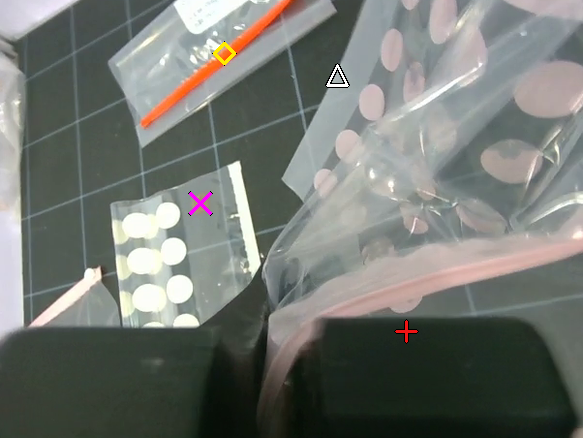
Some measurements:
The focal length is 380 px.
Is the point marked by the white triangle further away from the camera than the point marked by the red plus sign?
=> Yes.
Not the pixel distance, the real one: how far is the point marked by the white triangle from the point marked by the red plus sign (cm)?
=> 36.8
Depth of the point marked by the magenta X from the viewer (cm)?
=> 40.7
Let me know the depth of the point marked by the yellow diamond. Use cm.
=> 41.9
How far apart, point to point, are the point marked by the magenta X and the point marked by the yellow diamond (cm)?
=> 16.7
